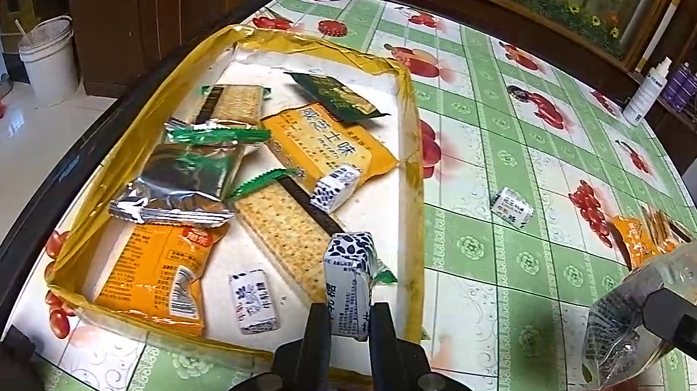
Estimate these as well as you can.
- Which way would you flick the silver packet @ 174,189, left or right from the camera's view, to shrink its gap to the small black-and-white patterned candy @ 348,287?
= right
- Suppose someone stood far beyond both objects, looking straight back toward the camera. Which would be nearer to them, the silver packet @ 174,189 or the small black-and-white patterned candy @ 348,287?
= the silver packet
- If this scene were split into depth-ordered layers for compositing, would the layer for the dark green packet @ 340,96 sit below the layer for the small black-and-white patterned candy @ 348,287?
= yes
- If the small black-and-white patterned candy @ 348,287 and the silver packet @ 174,189 were accidentally swapped, on which side of the silver packet @ 174,189 would the small black-and-white patterned candy @ 348,287 then be, left or right?
= left
